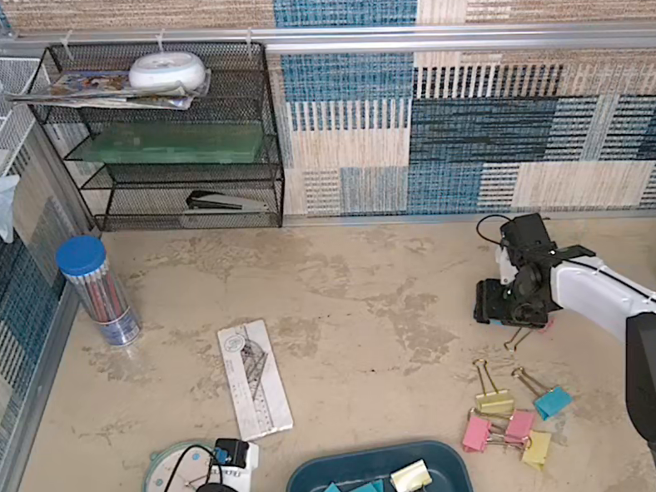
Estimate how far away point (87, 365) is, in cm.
103.2
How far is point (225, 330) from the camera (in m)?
1.07
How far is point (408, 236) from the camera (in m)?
1.21
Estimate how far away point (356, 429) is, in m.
0.96
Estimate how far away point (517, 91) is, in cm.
106.5
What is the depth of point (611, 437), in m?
0.95
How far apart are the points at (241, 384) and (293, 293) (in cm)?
20.3
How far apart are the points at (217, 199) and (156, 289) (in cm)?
19.8
